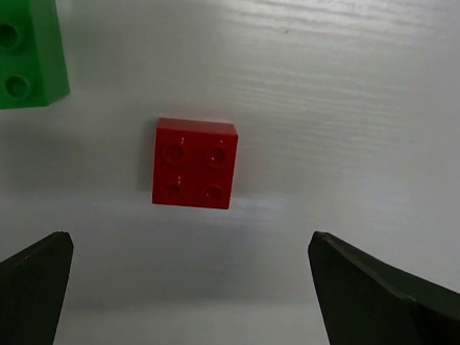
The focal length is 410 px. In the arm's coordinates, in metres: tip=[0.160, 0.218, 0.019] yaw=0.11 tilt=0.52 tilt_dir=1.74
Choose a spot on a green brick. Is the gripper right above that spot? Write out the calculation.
Green brick: pixel (0, 35)
Spot straight below the gripper: (192, 202)
Error right in the image ≈ -0.061 m
Error up in the image ≈ 0.071 m
Image right, in the arm's axes = (cos(yaw), sin(yaw)) = (cos(0.11), sin(0.11)) = (0.994, 0.110)
Image up, in the arm's axes = (-sin(yaw), cos(yaw)) = (-0.110, 0.994)
Move = error right * image right + error up * image up = -0.061 * (0.994, 0.110) + 0.071 * (-0.110, 0.994) = (-0.068, 0.064) m
Goal = tip + move = (0.160, 0.218) + (-0.068, 0.064) = (0.092, 0.282) m
Distance to move = sqrt((-0.068)^2 + 0.064^2) = 0.093 m
Lined up (within 0.02 m)? 0.093 >= 0.02, so no
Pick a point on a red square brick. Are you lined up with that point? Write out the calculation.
Red square brick: pixel (194, 164)
Spot straight below the gripper: (192, 202)
Error right in the image ≈ 0.001 m
Error up in the image ≈ 0.024 m
Image right, in the arm's axes = (cos(yaw), sin(yaw)) = (cos(0.11), sin(0.11)) = (0.994, 0.110)
Image up, in the arm's axes = (-sin(yaw), cos(yaw)) = (-0.110, 0.994)
Move = error right * image right + error up * image up = 0.001 * (0.994, 0.110) + 0.024 * (-0.110, 0.994) = (-0.002, 0.024) m
Goal = tip + move = (0.160, 0.218) + (-0.002, 0.024) = (0.158, 0.242) m
Distance to move = sqrt((-0.002)^2 + 0.024^2) = 0.024 m
Lined up (within 0.02 m)? 0.024 >= 0.02, so no
